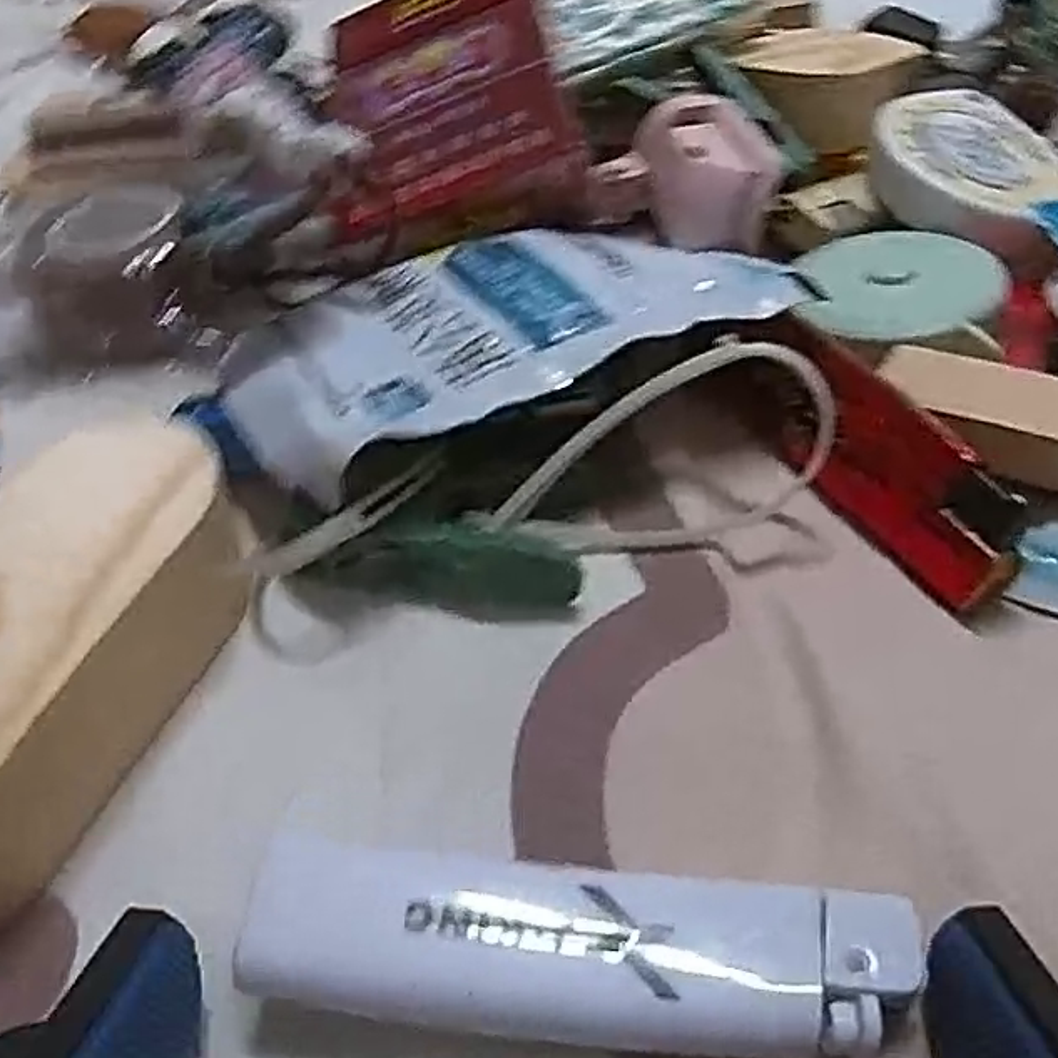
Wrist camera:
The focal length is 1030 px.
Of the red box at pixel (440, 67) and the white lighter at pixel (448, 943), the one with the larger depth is the red box.
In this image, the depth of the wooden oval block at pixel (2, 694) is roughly 11.7 centimeters.
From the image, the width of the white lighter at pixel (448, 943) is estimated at 1.9 centimeters.
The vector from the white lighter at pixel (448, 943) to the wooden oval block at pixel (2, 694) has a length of 6.5 centimeters.
